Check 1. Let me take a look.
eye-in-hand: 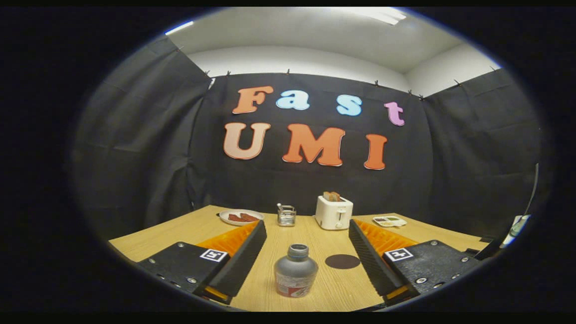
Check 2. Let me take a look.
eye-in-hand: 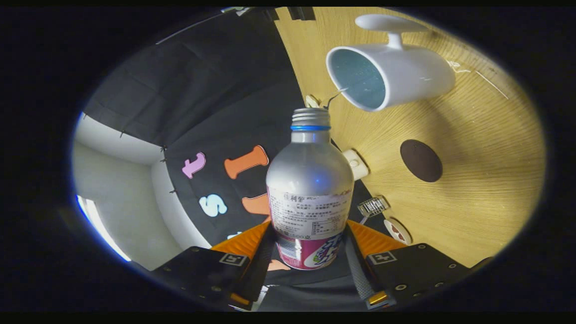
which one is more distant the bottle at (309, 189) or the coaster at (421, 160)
coaster
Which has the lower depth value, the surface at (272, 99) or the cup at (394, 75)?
cup at (394, 75)
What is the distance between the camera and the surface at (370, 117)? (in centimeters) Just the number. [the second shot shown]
27.5
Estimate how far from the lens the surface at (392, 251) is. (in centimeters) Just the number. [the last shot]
6.5
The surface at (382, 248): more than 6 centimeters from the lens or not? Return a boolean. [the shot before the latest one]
True
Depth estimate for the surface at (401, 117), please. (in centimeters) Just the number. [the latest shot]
18.4
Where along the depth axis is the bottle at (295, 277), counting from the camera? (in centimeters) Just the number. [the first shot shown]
18.9
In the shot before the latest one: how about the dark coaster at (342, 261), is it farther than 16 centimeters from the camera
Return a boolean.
True
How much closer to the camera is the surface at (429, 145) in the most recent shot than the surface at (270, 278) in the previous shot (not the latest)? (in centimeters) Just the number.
12.9
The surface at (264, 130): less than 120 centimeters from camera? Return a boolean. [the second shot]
True
